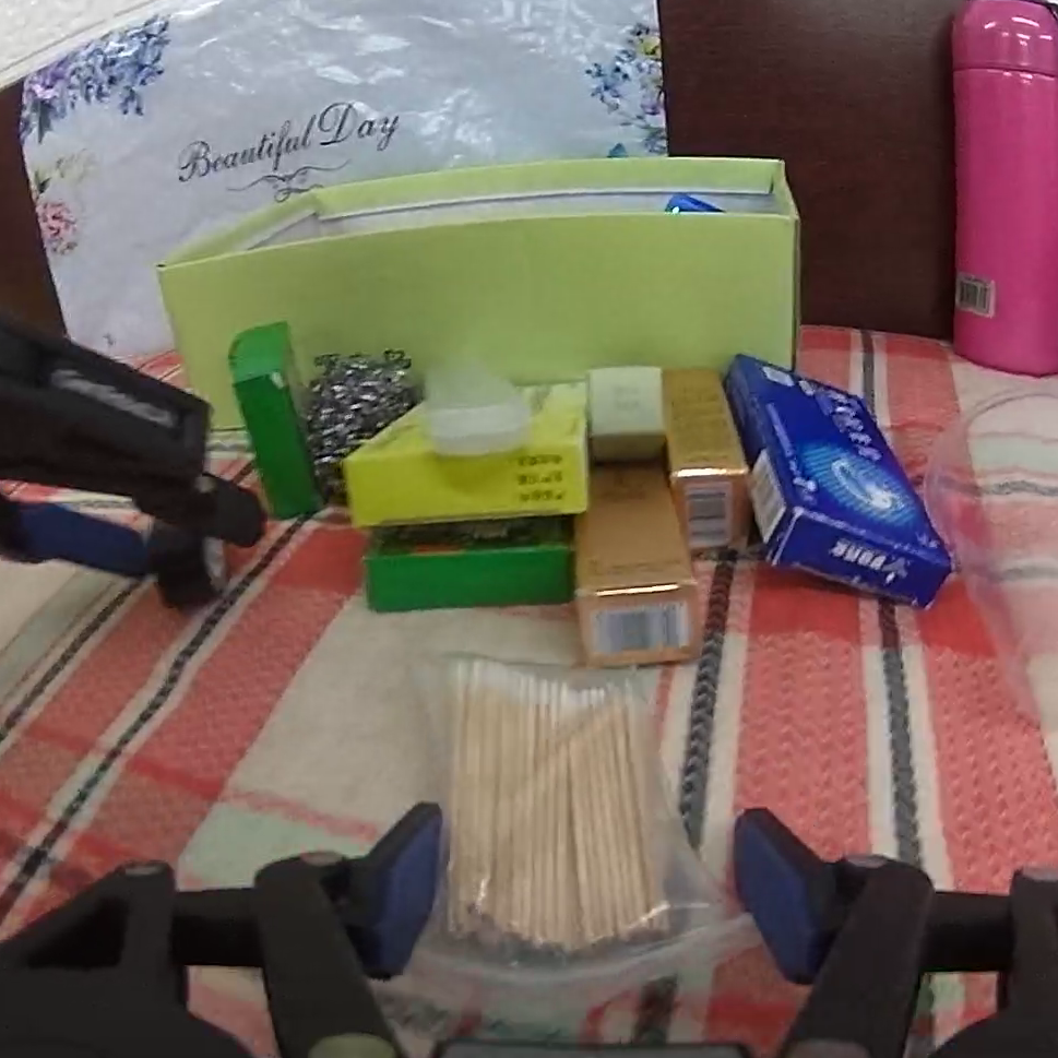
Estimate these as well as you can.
With x increasing rightward, is the step dx from the image centre to the blue box @ [832, 497] positive? Return JSON. Answer: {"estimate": "yes"}
Which half of the frame is the better place to drop a tool that must not touch the pink bottle @ [1013, 48], left or right? Return JSON. Answer: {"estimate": "left"}
